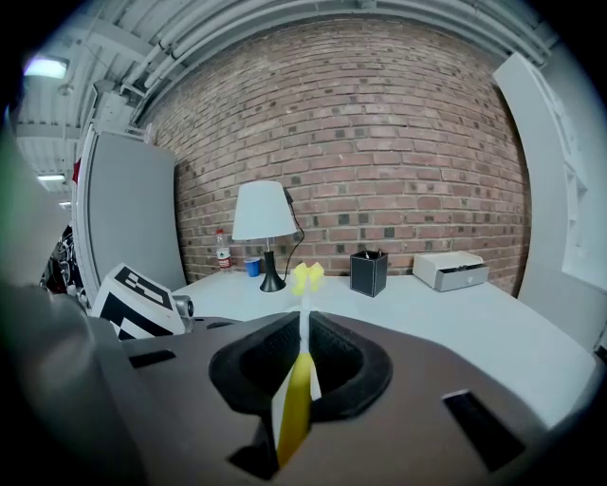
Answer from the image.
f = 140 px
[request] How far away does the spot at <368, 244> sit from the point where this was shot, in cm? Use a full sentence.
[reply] The camera sees the spot at <368, 244> at a depth of 54.4 cm.
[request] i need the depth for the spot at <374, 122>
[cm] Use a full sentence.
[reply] The spot at <374, 122> lies at roughly 45.7 cm from the camera.
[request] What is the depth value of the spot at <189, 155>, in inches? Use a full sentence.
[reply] The spot at <189, 155> lies at roughly 27.1 in from the camera.
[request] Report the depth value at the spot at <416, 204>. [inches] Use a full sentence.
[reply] Relative to the camera, the spot at <416, 204> sits at a depth of 18.7 in.
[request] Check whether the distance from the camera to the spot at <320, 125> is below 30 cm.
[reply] No.
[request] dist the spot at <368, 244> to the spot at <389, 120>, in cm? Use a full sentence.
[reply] The distance of the spot at <368, 244> from the spot at <389, 120> is about 53.6 cm.
